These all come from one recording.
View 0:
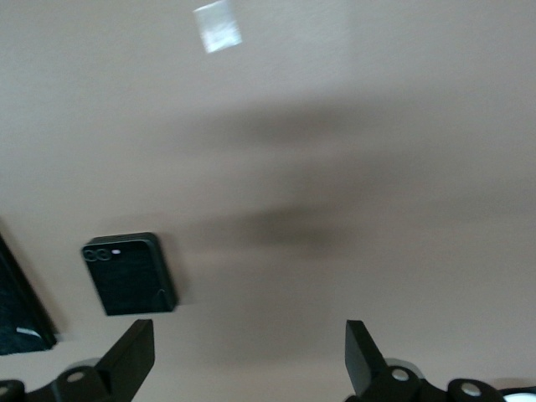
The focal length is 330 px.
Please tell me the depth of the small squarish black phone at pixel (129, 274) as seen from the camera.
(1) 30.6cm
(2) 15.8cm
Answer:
1
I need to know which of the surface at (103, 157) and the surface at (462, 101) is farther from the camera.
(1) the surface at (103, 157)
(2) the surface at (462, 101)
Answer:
1
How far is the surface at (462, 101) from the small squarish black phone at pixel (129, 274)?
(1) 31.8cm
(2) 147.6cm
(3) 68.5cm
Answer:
1
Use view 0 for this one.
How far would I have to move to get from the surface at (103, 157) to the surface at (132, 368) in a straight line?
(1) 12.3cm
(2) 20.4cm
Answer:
2
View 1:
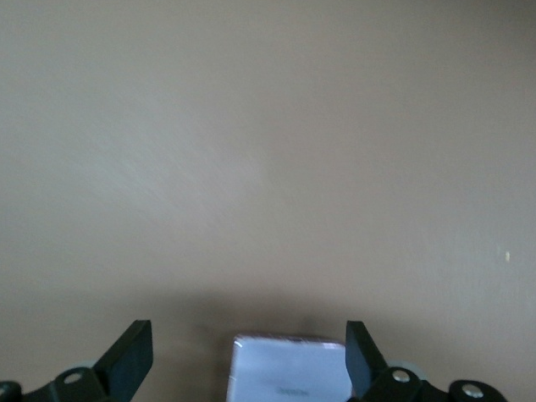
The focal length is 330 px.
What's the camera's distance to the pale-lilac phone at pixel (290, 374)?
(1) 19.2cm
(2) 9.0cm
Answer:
1
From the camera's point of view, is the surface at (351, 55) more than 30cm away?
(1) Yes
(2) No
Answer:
2
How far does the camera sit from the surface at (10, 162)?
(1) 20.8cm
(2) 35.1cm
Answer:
1
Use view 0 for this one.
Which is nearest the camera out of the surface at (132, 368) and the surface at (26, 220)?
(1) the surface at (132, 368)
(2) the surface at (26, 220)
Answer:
1
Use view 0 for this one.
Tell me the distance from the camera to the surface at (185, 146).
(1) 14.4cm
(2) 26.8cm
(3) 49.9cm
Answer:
2
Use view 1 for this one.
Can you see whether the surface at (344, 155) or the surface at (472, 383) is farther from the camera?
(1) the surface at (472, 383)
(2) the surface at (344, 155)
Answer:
2
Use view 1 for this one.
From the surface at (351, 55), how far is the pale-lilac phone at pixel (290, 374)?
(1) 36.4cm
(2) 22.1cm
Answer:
2
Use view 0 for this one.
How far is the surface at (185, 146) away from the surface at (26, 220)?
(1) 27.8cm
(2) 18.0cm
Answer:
2
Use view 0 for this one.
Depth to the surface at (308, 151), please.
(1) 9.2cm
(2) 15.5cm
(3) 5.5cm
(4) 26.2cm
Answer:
4
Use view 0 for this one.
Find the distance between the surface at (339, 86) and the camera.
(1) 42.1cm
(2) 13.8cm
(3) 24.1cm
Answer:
3
